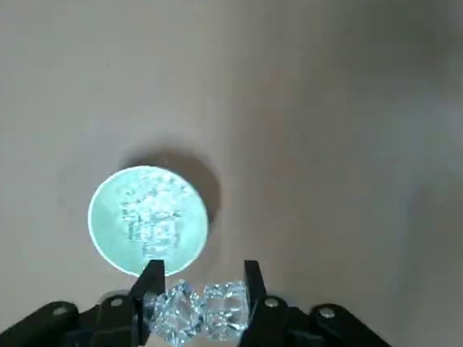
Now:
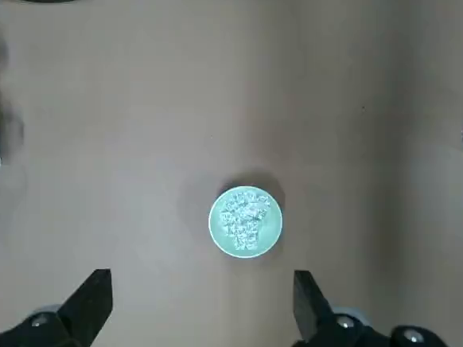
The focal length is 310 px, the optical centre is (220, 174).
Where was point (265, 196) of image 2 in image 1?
[176, 183]
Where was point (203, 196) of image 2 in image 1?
[89, 182]
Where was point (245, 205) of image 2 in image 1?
[152, 195]
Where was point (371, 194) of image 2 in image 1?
[349, 180]
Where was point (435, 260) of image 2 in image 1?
[441, 278]
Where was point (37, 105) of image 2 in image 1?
out of view
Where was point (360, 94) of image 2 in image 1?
[339, 14]
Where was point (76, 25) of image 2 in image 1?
out of view
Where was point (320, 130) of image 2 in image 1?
[271, 75]
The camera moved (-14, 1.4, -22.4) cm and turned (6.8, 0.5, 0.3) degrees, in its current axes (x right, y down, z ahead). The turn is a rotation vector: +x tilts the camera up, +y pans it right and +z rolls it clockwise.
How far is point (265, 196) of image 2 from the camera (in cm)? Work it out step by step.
Match in image 1: (176, 183)
Lens distortion: small
Corrected for the turn = (176, 183) rotated by (-6.8, -0.5, -0.3) degrees = (173, 220)
Shift in x = 173 - 265 = -92 px
Pixels from centre = 173 - 220 = -47 px
Depth = (focal length * move right - pixels from centre * move ahead) / shift = (310 * (-14) - (-47) * (-22.4)) / (-92) = (-4340 - 1052.8) / (-92) = -5392.8 / (-92) = 58.6 cm
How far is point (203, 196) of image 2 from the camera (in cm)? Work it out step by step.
Match in image 1: (89, 182)
Lens distortion: small
Corrected for the turn = (89, 182) rotated by (-6.8, -0.5, -0.3) degrees = (85, 220)
Shift in x = 85 - 203 = -118 px
Pixels from centre = 85 - 220 = -135 px
Depth = (focal length * move right - pixels from centre * move ahead) / shift = (310 * (-14) - (-135) * (-22.4)) / (-118) = (-4340 - 3024) / (-118) = -7364 / (-118) = 62.4 cm
